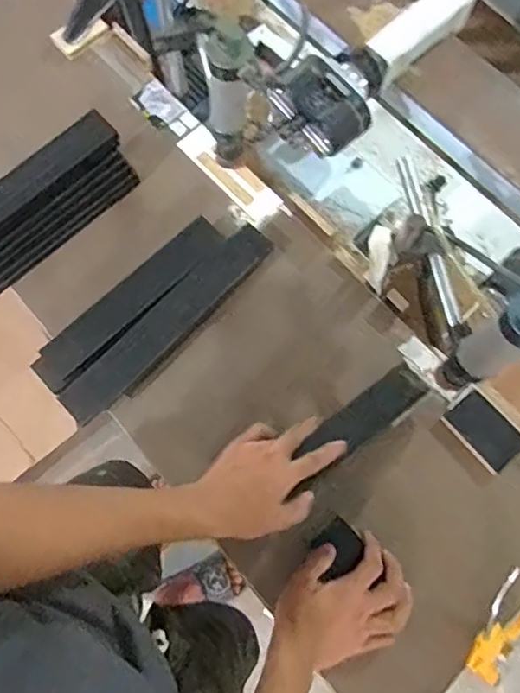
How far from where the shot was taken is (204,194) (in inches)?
31.60

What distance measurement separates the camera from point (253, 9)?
4.114ft

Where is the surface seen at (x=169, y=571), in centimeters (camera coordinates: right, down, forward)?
(-24.2, 59.6, 146.6)

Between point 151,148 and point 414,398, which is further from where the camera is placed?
point 151,148

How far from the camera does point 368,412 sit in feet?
2.322

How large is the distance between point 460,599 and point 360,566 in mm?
135

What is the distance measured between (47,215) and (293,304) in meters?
0.361

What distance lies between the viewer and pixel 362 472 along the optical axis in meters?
0.724

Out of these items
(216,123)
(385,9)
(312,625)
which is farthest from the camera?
(385,9)

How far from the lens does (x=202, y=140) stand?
823 millimetres

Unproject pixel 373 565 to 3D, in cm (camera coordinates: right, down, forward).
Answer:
(13.1, 25.3, 64.6)

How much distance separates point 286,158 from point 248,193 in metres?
0.144

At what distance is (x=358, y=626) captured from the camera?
63.2cm

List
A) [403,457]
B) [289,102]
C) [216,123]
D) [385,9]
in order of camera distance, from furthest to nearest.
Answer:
1. [385,9]
2. [289,102]
3. [403,457]
4. [216,123]

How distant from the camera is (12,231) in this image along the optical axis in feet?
2.316

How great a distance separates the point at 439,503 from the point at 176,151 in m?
0.624

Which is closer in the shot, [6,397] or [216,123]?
[216,123]

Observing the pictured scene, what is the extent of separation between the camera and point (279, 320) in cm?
77.1

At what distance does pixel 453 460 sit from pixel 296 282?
0.317 meters

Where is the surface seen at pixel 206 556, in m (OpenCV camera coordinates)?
(-0.146, 0.565, 1.496)

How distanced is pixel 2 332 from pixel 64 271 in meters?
0.927

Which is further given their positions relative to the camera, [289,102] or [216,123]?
[289,102]

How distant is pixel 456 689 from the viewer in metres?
1.405
